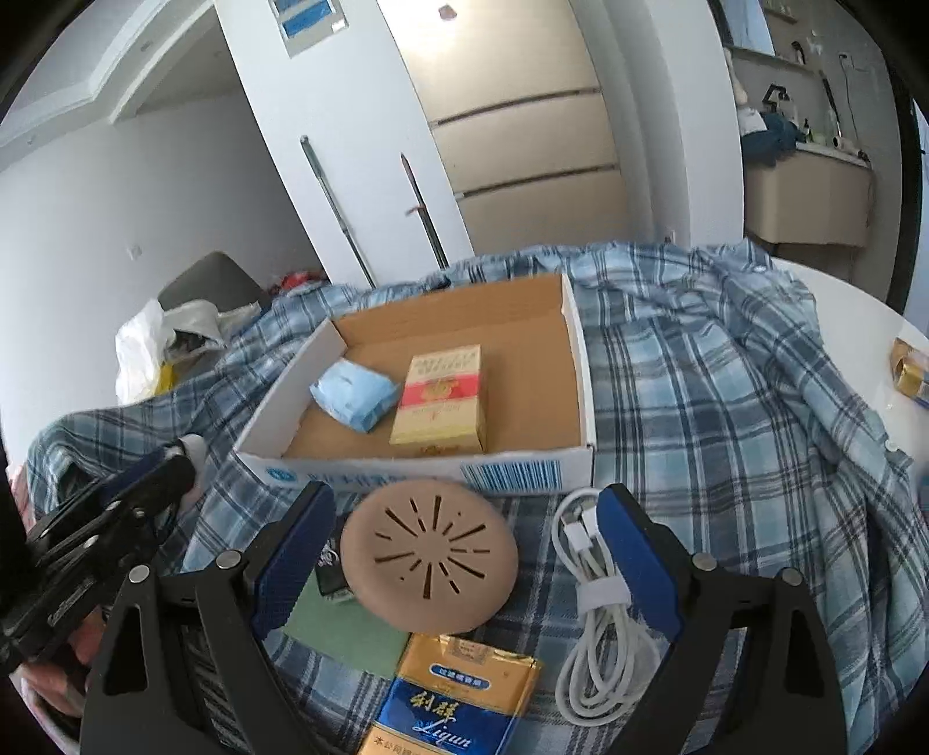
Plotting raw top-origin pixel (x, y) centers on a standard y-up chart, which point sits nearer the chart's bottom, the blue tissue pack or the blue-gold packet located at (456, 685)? The blue tissue pack.
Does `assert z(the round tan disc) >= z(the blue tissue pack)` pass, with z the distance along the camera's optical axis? No.
